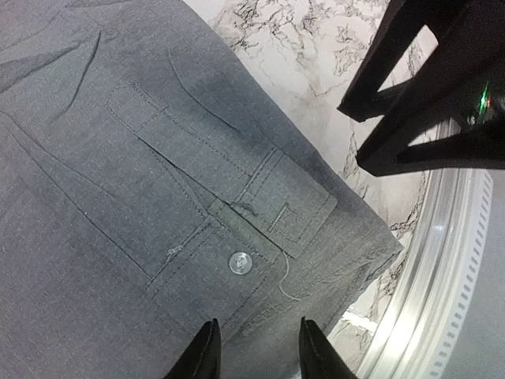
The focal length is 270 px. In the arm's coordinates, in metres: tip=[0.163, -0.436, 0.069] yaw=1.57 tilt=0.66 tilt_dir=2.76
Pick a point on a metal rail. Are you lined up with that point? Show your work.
Metal rail: pixel (442, 261)
Where the gripper would land if lowered straight down: (234, 304)
Error right in the image ≈ 0.192 m
Error up in the image ≈ 0.008 m
Image right, in the arm's axes = (cos(yaw), sin(yaw)) = (cos(1.57), sin(1.57)) = (0.001, 1.000)
Image up, in the arm's axes = (-sin(yaw), cos(yaw)) = (-1.000, 0.001)
Move = error right × image right + error up × image up = 0.192 × (0.001, 1.000) + 0.008 × (-1.000, 0.001) = (-0.008, 0.192) m
Goal = tip + move = (0.163, -0.436) + (-0.008, 0.192) = (0.155, -0.244) m
Distance to move = √((-0.008)² + 0.192²) = 0.192 m
Lined up (within 0.02 m)? 0.192 ≥ 0.02, so no
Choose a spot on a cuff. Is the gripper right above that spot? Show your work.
Cuff: pixel (256, 356)
Where the gripper would land if lowered straight down: (234, 304)
Error right in the image ≈ 0.013 m
Error up in the image ≈ -0.036 m
Image right, in the arm's axes = (cos(yaw), sin(yaw)) = (cos(1.57), sin(1.57)) = (0.001, 1.000)
Image up, in the arm's axes = (-sin(yaw), cos(yaw)) = (-1.000, 0.001)
Move = error right × image right + error up × image up = 0.013 × (0.001, 1.000) + (-0.036) × (-1.000, 0.001) = (0.036, 0.013) m
Goal = tip + move = (0.163, -0.436) + (0.036, 0.013) = (0.199, -0.423) m
Distance to move = √(0.036² + 0.013²) = 0.038 m
Lined up (within 0.02 m)? 0.038 ≥ 0.02, so no
